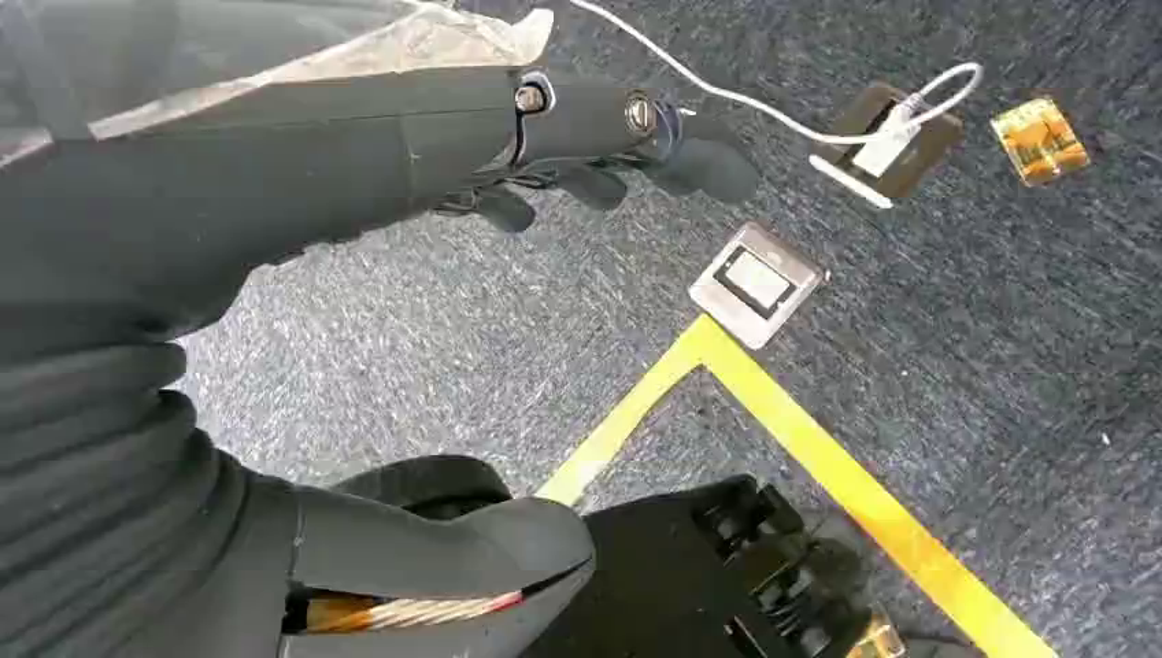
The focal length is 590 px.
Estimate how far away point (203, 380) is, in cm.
105.5
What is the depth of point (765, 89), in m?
0.652
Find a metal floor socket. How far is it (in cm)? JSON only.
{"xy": [761, 277], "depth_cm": 61.2}
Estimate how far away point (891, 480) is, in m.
0.521
